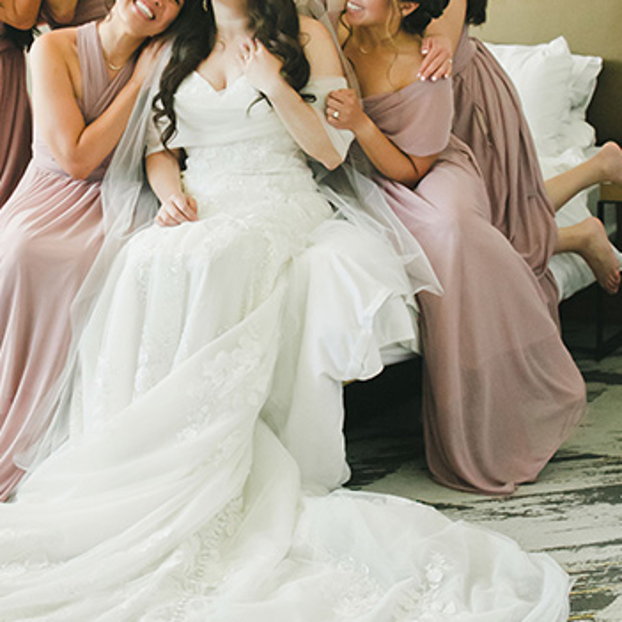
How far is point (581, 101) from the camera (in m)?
4.648
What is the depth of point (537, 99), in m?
4.445
